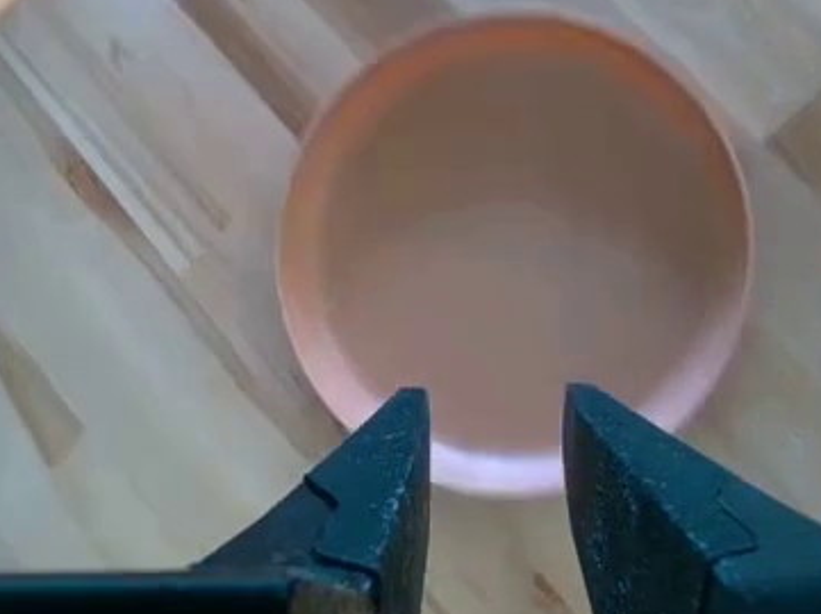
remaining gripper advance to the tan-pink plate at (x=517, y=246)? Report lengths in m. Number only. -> 0.193
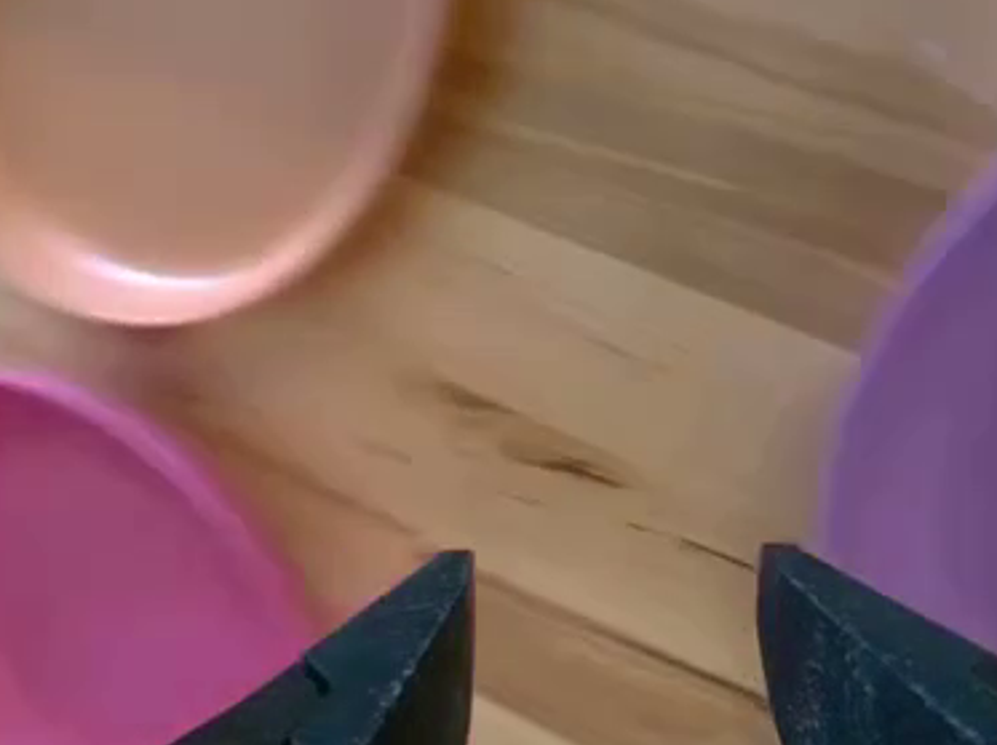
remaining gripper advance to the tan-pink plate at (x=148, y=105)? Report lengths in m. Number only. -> 0.143
